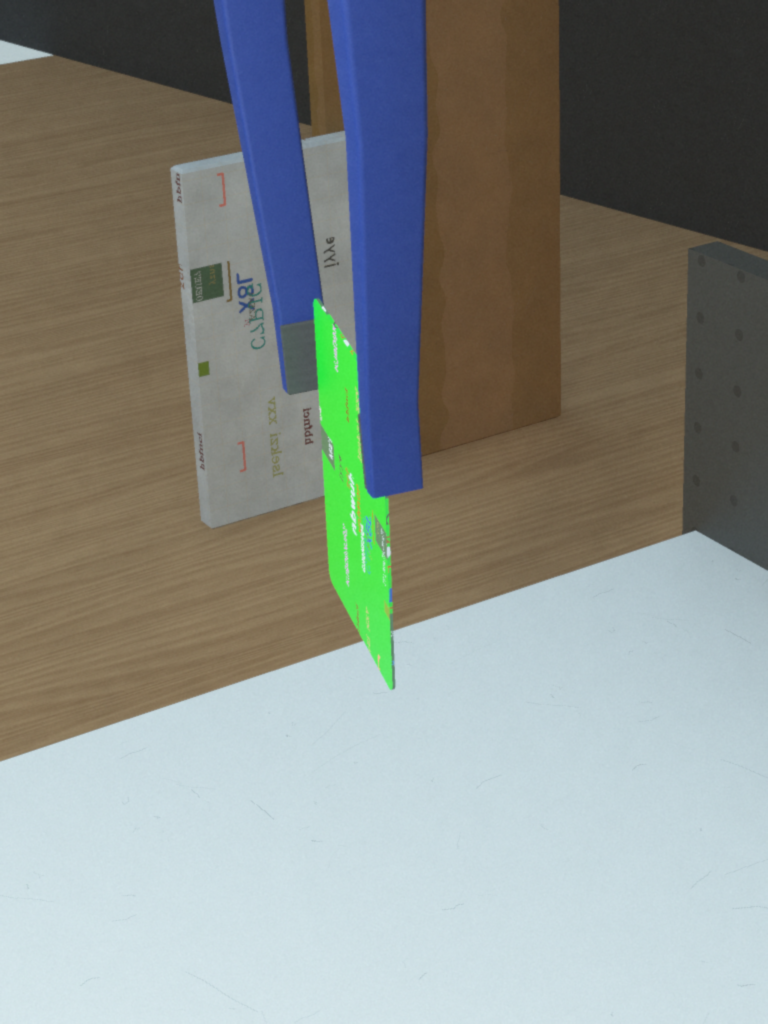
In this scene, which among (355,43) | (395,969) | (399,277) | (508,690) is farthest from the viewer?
(508,690)

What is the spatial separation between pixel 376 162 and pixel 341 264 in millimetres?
2329

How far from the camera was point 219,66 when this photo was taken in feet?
15.568

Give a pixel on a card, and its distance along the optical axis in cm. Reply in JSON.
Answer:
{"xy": [351, 502], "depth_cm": 53.3}

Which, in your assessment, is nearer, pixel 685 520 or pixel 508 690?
pixel 508 690

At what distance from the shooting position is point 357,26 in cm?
42.1

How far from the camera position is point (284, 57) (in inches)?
20.98

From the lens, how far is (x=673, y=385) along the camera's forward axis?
3.175 m

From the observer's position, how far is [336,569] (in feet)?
1.852

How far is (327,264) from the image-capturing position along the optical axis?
2.741 metres

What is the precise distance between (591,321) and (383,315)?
300.1 cm

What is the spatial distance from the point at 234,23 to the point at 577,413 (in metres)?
2.588

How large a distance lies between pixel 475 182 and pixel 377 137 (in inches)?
96.65

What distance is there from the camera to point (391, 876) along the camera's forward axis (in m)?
0.913

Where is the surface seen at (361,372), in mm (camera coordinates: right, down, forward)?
(-5, -31, 472)

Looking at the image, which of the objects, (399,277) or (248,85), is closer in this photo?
(399,277)

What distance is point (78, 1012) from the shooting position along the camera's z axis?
83.9 cm

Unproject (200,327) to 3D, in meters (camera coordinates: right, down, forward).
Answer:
(-0.230, -0.231, 2.674)
